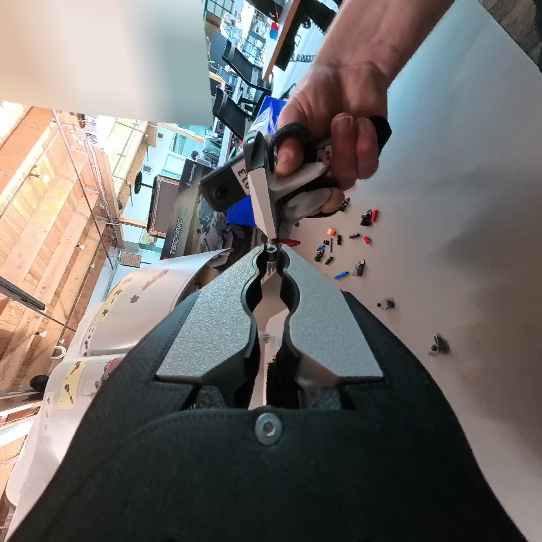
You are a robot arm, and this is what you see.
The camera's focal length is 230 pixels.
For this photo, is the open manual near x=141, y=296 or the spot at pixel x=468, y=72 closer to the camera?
spot at pixel x=468, y=72
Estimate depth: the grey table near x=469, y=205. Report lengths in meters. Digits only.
0.191
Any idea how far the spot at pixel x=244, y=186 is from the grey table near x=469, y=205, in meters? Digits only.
0.223
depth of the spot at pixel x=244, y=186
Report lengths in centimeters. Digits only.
27.8
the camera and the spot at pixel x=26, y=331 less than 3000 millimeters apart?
no
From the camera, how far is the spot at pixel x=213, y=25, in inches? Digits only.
185.6
